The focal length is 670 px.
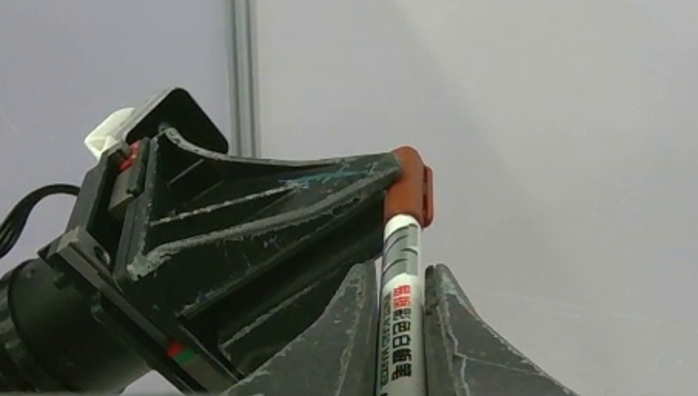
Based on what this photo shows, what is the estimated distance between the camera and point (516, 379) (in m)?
0.082

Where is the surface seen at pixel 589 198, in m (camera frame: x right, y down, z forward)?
(0.270, 0.000, 0.727)

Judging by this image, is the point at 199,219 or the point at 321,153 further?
the point at 321,153

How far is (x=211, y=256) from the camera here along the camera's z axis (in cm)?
19.5

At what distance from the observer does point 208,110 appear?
944 mm

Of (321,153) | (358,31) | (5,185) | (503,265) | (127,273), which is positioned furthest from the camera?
(321,153)

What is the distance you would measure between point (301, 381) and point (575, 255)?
0.715 meters

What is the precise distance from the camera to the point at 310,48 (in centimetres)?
92.2

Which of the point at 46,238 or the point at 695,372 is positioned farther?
the point at 46,238

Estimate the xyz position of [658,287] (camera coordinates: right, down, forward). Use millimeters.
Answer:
(338, 97, 696)

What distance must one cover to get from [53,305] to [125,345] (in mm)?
37

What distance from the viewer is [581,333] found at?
754mm

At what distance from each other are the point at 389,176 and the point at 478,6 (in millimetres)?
631

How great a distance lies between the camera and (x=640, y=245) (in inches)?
27.63

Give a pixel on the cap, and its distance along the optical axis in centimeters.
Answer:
(410,187), 19.1 centimeters

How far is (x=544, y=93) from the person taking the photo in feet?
2.428

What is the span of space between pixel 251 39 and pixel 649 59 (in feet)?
1.816

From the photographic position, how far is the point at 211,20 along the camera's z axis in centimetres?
93.2
